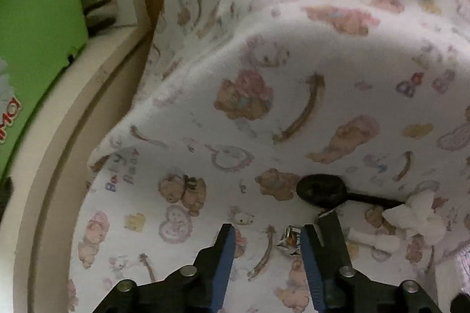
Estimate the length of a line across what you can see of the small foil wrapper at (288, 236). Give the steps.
Actual size: about 2.2 cm
Opposite edges: (288, 255), (289, 225)
Apparent size = sqrt((289 - 288)^2 + (255 - 225)^2) = 30 px
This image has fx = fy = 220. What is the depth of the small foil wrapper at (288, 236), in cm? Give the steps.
Distance = focal length * actual size / apparent size = 220 * 2.2 / 30 = 16.1 cm
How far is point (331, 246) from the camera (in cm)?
14.9
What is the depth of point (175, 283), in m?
0.070
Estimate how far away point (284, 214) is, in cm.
16.2
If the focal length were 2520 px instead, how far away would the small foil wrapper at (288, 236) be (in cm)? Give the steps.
Distance = focal length * actual size / apparent size = 2520 * 2.2 / 30 = 184.8 cm
